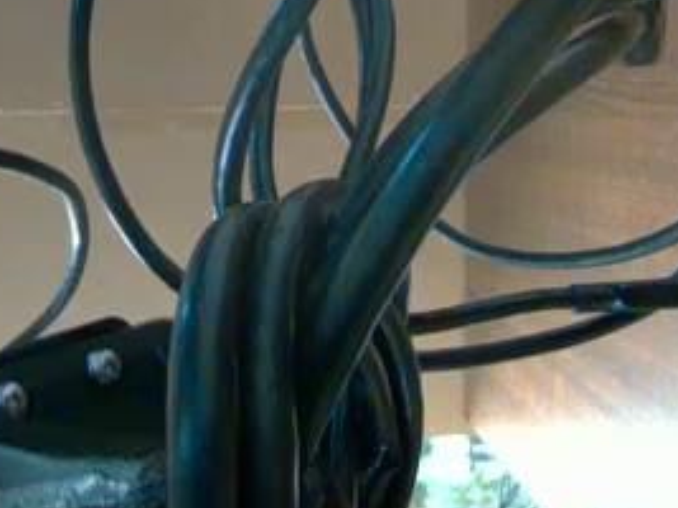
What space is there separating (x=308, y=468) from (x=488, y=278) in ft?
2.87

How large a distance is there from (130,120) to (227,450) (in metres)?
0.89

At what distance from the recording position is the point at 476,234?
98.5cm

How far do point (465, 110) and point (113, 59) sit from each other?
88.7 centimetres

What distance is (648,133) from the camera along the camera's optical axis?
0.61 meters

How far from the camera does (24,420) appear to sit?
0.546 feet

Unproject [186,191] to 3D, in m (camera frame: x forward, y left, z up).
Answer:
(0.949, 0.180, 0.073)

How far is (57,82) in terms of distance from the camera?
2.963ft

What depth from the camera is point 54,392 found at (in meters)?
0.17

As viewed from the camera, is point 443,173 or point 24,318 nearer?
point 443,173

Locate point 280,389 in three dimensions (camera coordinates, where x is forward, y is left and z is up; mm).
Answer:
(85, 6, -14)

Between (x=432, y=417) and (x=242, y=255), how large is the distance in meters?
1.01

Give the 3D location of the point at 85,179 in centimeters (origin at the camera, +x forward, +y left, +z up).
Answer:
(91.9, 29.3, 8.6)

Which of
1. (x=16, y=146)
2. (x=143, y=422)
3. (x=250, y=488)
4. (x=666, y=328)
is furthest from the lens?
(x=16, y=146)

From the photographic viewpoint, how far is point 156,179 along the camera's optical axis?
3.083ft

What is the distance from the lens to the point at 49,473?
15.5cm

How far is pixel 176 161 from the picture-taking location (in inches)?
37.05

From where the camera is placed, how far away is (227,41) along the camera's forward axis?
3.059ft

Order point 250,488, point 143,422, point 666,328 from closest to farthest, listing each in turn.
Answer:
point 250,488 → point 143,422 → point 666,328

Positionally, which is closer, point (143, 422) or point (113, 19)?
point (143, 422)

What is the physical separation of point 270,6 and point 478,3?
0.23m

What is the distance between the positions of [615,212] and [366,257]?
24.05 inches
